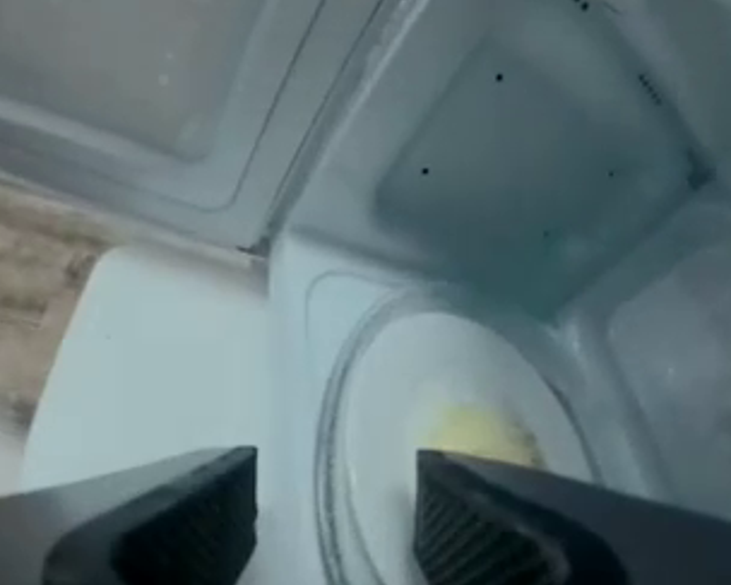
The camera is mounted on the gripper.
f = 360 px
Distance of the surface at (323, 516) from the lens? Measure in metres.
It's 0.119 metres away.
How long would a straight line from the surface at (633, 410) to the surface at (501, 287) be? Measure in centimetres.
Straight line: 14.6 centimetres.
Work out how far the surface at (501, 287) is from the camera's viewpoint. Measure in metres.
Somewhere near 0.266 metres.
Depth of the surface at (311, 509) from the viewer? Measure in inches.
The depth is 4.7 inches.
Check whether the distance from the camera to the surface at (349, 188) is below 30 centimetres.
yes
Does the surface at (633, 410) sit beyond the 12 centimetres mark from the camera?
yes
